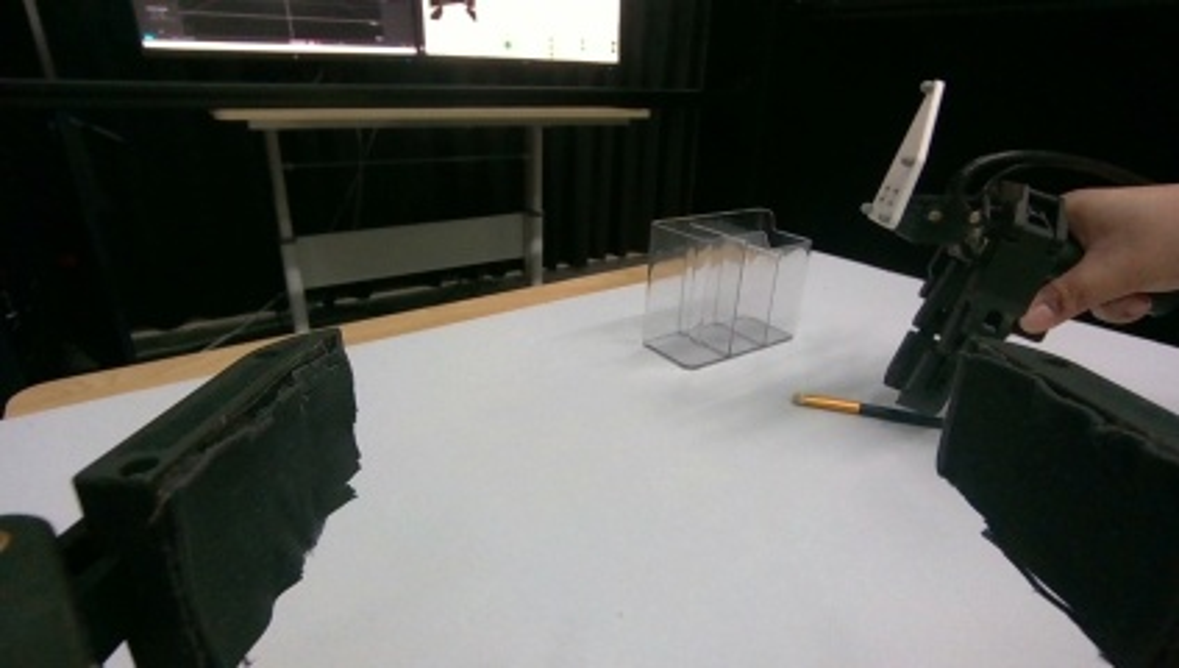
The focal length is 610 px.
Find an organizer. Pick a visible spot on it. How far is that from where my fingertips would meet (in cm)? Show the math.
Where the fingertips would meet: at (641, 374), depth ≈ 11.4 cm
Organizer: at (724, 288), depth ≈ 44.5 cm
Ahead = object depth - fingertip depth = 44.5 - 11.4 = 33.1 cm
Right of the fingertips ≈ 8.9 cm
Down from the fingertips ≈ -4.2 cm
Total distance = √(ahead² + right² + down²) = √(33.1² + 8.9² + (-4.2)²) = 34.5 cm
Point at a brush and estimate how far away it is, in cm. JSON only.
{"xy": [846, 404], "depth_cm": 40.7}
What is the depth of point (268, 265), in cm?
203.6
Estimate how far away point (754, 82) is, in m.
1.417
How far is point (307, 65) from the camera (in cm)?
163.8
